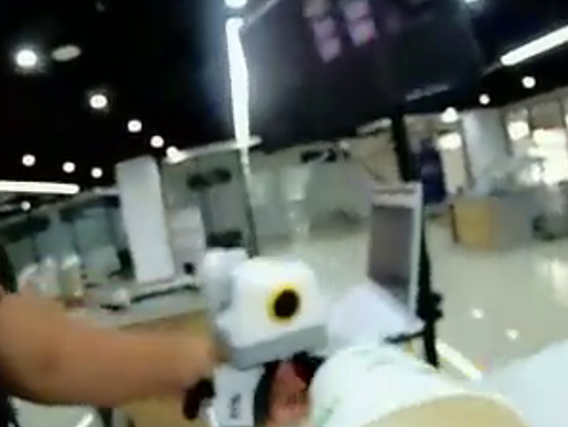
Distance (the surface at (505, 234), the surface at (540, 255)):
60 cm
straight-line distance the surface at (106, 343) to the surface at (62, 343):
4 cm
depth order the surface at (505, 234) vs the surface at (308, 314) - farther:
the surface at (505, 234)
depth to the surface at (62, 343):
30 cm
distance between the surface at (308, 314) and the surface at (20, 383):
27 cm
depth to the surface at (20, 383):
28 cm
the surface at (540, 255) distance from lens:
446 cm
